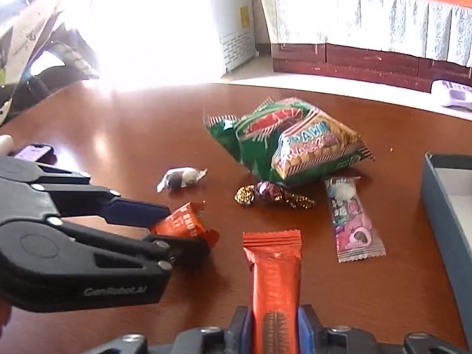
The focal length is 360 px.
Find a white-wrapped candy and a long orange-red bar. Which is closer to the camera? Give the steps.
White-wrapped candy: at (182, 178), depth: about 32.4 cm
Long orange-red bar: at (273, 278), depth: about 14.5 cm
Comparison: 14.5 < 32.4
Closer to the camera: long orange-red bar
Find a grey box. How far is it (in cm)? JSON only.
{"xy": [449, 230], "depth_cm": 22.0}
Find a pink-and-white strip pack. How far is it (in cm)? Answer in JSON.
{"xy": [353, 220], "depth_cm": 26.8}
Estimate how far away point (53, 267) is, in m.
0.120
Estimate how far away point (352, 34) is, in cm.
162.5
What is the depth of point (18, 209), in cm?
13.5
